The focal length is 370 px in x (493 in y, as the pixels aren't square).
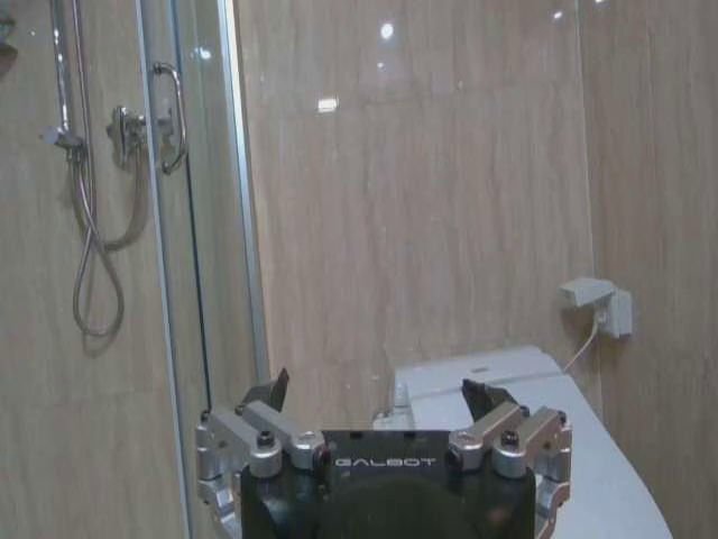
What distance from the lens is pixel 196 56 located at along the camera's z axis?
103.4 cm

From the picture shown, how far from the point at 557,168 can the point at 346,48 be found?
27.98 inches

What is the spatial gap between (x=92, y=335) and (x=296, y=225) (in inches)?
25.94

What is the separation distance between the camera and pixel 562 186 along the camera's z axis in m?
1.137

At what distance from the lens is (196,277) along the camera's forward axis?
74.2 cm

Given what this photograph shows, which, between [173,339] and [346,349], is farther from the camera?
[346,349]

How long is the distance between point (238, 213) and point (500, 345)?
0.850 meters

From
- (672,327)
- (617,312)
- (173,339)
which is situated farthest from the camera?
(617,312)

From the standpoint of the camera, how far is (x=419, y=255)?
1124 mm

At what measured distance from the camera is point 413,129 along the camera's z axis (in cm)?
111.4

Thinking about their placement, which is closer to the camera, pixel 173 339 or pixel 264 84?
pixel 173 339

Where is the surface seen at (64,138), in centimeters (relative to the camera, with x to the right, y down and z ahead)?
(-81.1, -27.7, 99.9)

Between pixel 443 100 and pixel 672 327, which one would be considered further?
pixel 443 100

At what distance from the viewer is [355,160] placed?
43.76 inches

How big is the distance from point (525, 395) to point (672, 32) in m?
0.707

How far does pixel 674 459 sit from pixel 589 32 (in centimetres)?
91.3

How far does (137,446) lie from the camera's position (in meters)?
1.091

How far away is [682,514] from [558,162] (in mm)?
766

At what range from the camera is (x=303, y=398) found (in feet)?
3.619

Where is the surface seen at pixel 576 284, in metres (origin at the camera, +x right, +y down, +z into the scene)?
(0.631, 0.024, 1.063)

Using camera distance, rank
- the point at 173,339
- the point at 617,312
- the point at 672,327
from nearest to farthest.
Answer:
the point at 173,339, the point at 672,327, the point at 617,312

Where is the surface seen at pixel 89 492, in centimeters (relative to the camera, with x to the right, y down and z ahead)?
(-80.7, 48.7, 108.4)

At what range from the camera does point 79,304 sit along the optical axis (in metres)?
1.095
